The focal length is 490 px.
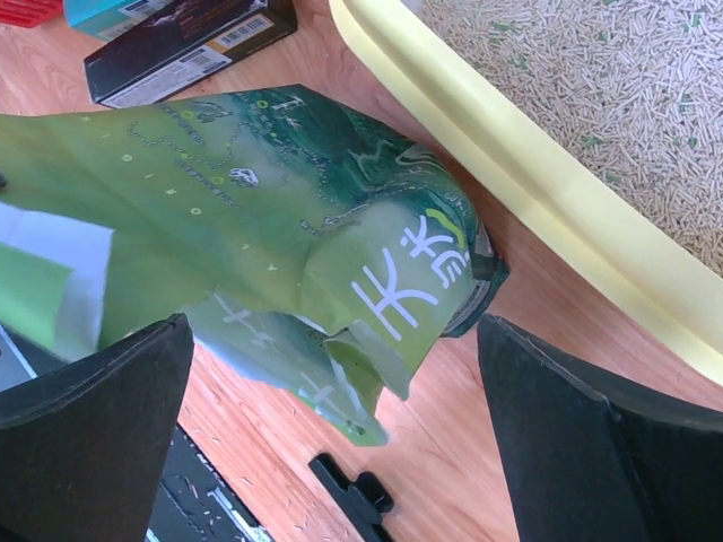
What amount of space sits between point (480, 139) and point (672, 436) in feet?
0.609

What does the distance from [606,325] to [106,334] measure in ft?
0.989

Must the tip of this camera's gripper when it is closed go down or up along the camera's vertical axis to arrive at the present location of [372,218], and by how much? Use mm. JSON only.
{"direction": "up", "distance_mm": 39}

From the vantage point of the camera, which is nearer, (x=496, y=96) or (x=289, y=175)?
(x=496, y=96)

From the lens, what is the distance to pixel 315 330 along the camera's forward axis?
0.172m

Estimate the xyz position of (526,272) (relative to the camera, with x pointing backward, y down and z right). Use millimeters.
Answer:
(-336, 1, 112)

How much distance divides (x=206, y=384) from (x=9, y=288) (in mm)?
376

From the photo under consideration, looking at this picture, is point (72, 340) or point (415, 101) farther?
point (415, 101)

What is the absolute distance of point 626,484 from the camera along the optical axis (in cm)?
7.5

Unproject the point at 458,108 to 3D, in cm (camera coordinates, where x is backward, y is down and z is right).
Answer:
(-21.4, -7.1, 4.2)

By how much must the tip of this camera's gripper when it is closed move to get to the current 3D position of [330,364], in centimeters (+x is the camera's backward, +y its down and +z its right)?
(-2.0, 1.5, 0.4)

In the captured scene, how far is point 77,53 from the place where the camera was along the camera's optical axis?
47.5cm

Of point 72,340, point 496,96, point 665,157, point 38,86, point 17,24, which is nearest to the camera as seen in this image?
point 72,340

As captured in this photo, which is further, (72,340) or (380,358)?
(380,358)

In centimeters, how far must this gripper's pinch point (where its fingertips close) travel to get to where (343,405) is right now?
3.3

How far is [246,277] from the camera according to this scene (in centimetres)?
17.5

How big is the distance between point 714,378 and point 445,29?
25.7 cm

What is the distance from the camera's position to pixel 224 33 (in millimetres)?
358

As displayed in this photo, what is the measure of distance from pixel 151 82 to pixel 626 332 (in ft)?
1.331

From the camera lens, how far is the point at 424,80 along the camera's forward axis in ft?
0.751

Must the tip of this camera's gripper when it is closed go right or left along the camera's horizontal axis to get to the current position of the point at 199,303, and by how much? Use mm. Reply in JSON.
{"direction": "left", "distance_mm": 36}

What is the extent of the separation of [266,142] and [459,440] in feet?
0.849

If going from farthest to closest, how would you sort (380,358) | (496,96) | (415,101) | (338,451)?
(338,451)
(415,101)
(496,96)
(380,358)

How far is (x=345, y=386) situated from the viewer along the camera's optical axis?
16.6 centimetres

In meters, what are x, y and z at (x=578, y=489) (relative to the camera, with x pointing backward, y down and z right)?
(-0.090, 0.040, 0.039)

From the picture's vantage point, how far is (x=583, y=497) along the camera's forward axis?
0.088 m

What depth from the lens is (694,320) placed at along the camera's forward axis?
8.43 inches
